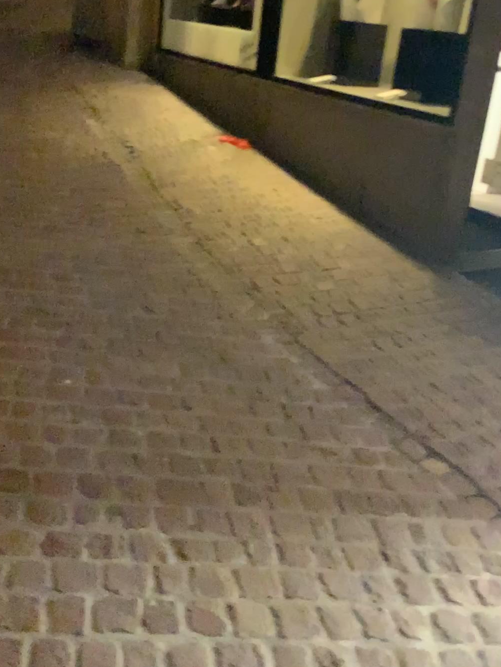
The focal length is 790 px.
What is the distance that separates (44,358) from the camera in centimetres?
260

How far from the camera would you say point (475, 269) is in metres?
4.04

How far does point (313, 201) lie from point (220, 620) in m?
3.26

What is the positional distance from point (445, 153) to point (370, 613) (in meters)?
2.72

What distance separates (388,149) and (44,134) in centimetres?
214

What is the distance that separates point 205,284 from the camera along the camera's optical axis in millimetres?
3440

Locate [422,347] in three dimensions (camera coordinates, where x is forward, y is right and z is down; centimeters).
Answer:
(323, 70, 6)

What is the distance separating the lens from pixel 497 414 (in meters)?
2.87

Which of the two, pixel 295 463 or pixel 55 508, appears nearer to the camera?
pixel 55 508

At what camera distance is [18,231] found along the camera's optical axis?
351 centimetres

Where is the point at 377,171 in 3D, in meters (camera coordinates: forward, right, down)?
(4.49, 0.73, -0.93)

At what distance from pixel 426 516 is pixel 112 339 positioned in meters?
1.23

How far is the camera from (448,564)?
7.03 ft

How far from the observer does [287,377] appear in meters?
2.87

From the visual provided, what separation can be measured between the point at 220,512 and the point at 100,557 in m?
0.37

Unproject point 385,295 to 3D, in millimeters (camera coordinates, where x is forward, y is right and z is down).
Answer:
(3627, 619, -177)

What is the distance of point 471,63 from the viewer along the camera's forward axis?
147 inches

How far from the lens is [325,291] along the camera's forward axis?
3581 mm

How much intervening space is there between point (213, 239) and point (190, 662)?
2.53 meters
